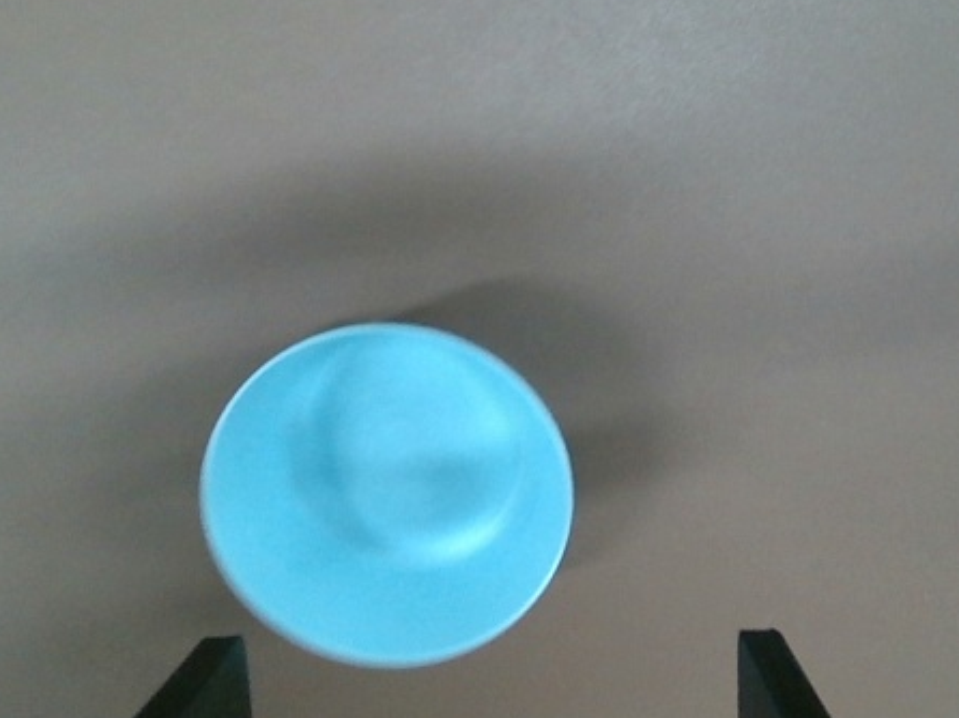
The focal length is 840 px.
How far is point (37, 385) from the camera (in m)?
0.306
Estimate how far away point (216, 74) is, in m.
0.279
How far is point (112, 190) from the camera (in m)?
0.288
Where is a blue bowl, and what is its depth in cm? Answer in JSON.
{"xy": [388, 478], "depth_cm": 31.8}
